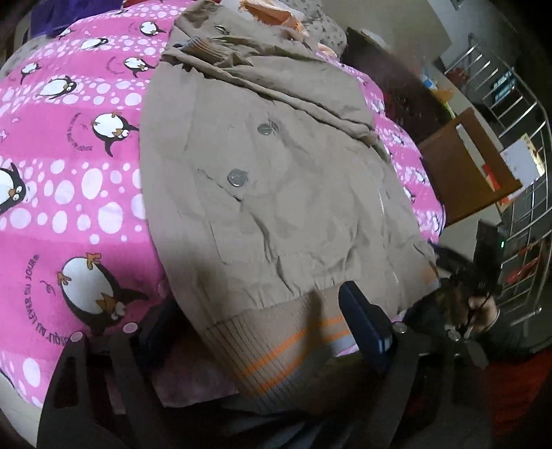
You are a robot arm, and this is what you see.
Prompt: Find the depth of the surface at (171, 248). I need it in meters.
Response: About 0.110m from the camera.

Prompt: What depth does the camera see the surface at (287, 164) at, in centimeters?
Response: Roughly 19.4cm from the viewpoint.

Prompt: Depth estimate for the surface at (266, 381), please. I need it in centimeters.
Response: It's 8.7cm away.

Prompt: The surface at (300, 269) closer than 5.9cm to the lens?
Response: nope

